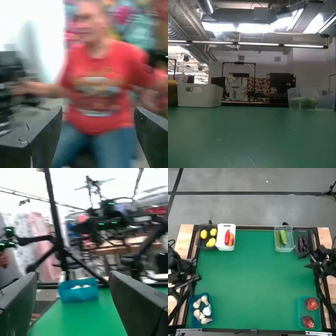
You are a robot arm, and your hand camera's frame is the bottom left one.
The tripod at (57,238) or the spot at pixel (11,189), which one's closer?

tripod at (57,238)

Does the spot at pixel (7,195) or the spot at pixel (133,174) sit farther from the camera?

spot at pixel (133,174)

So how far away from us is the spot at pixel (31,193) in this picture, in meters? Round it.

3.3

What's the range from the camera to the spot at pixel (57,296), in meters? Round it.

0.8

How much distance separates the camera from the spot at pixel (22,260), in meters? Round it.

3.0

